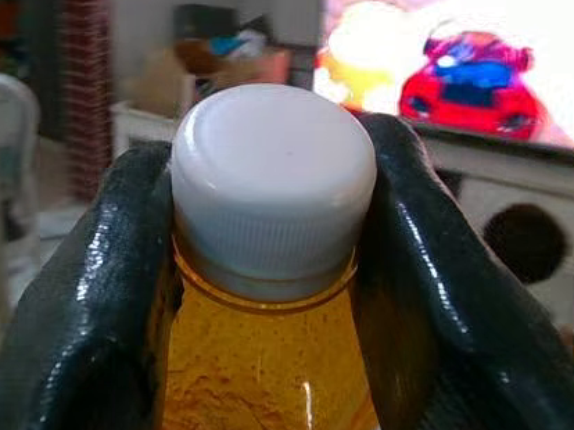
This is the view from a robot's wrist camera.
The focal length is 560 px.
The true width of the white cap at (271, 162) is 1.0 inches.
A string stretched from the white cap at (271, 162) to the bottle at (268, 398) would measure 1.7 inches.
